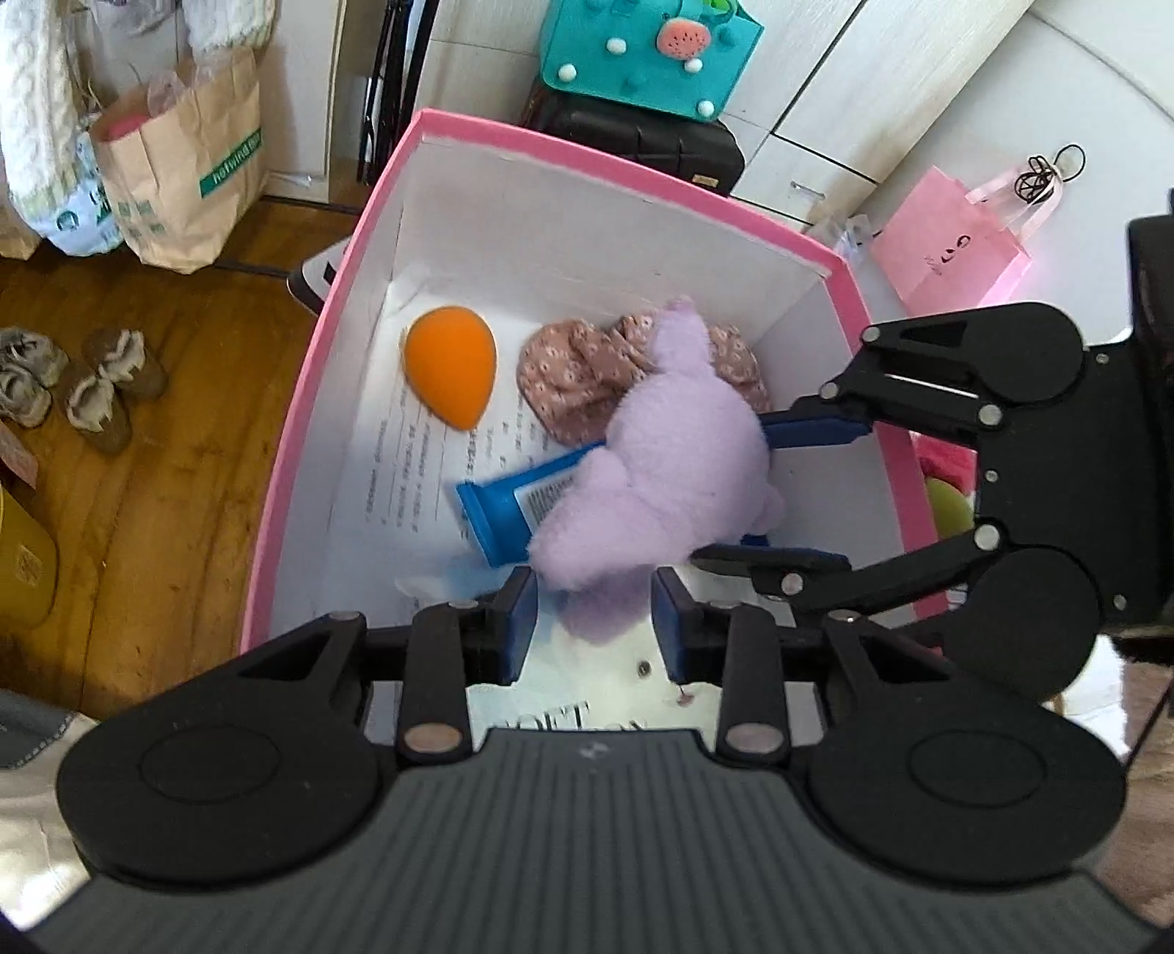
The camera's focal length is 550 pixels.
In a pixel editor, which arrow, left or right, would you hold to drag a marker placed on the lilac plush toy over to the orange sponge egg at (450, 374)?
left
To push the orange sponge egg at (450, 374) away from the lilac plush toy, should I put my hand on the left or right side of the orange sponge egg at (450, 374), as seen from the camera?
right
After a top-bottom mirror of this image, would the part of the brown paper bag at (183, 169) sit in the left or right half?
left
If every pixel's y were replaced by height minus y, which side would the brown paper bag at (183, 169) land on, right or left?
left
